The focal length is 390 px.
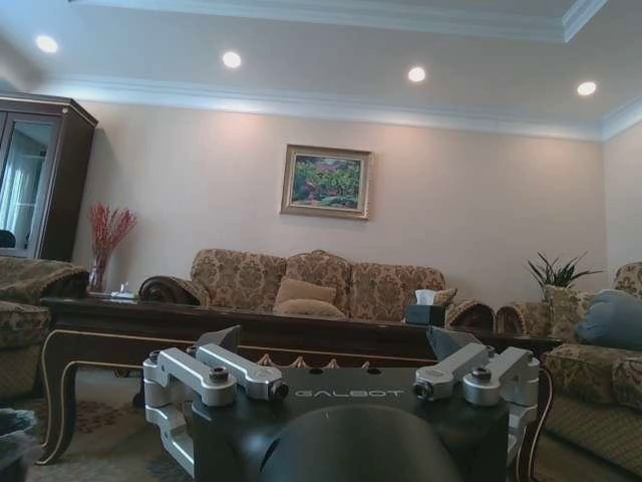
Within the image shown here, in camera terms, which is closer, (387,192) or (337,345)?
(337,345)

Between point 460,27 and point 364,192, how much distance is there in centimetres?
145.5

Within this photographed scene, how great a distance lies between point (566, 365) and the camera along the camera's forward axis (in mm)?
1708

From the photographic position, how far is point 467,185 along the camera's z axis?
359.7cm

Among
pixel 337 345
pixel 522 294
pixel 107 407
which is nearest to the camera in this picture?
pixel 337 345

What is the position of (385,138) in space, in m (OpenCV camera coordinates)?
(0.639, -0.983, 3.659)

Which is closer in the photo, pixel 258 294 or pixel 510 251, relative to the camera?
pixel 258 294

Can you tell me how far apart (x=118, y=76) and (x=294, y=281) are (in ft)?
8.354

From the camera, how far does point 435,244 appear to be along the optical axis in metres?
3.496

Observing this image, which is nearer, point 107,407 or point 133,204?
point 107,407

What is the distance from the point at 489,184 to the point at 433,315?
7.971 feet

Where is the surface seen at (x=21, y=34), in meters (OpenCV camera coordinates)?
(-2.369, -1.674, 3.121)

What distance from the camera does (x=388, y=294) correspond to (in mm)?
3067

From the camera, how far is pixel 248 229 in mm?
3483

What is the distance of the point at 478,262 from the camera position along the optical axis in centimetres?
347.2

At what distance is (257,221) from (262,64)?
132.6cm

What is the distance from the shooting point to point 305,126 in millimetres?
3664

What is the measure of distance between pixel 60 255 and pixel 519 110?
14.016 feet

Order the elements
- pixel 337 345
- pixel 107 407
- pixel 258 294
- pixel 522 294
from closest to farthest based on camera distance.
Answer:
pixel 337 345 → pixel 107 407 → pixel 258 294 → pixel 522 294

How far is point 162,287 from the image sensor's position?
8.160 feet

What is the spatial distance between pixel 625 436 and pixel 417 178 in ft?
8.295

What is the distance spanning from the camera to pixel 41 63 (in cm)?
350.5

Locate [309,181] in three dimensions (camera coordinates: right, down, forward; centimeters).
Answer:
(-6.9, -56.3, 356.1)
